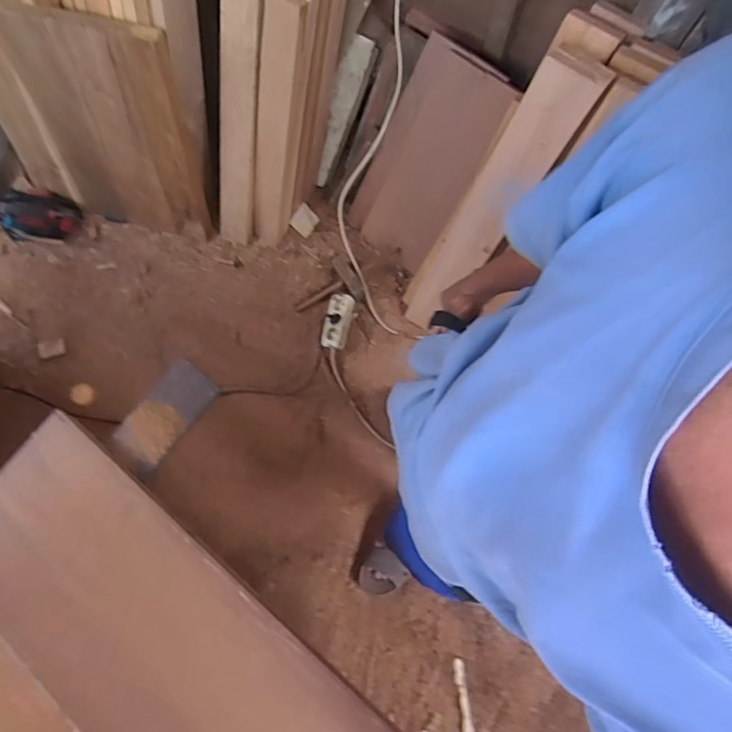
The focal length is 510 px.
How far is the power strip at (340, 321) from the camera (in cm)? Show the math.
Edge pixels: (345, 293), (331, 350)
Actual span ≈ 16.7 cm
Apparent span = sqrt((345 - 331)^2 + (350 - 293)^2) = 59 px
Distance = focal length * actual span / apparent span = 510 * 16.7 / 59 = 144.4 cm
